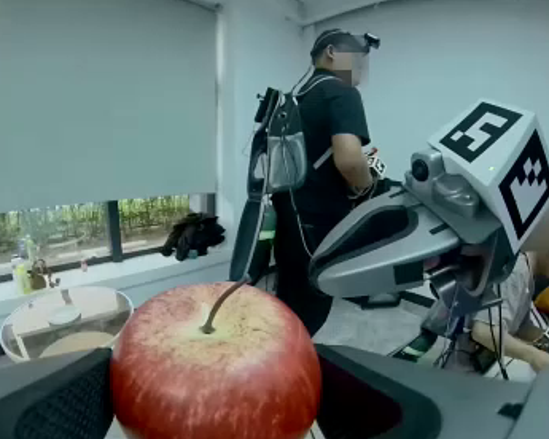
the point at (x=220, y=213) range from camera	99.5 inches.
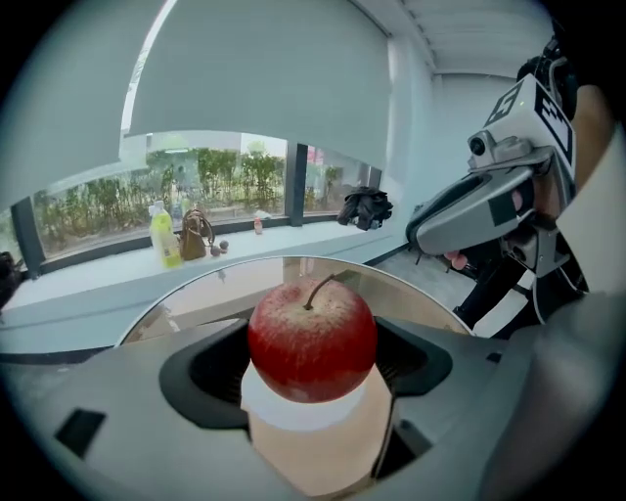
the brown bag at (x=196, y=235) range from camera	19.0 inches.
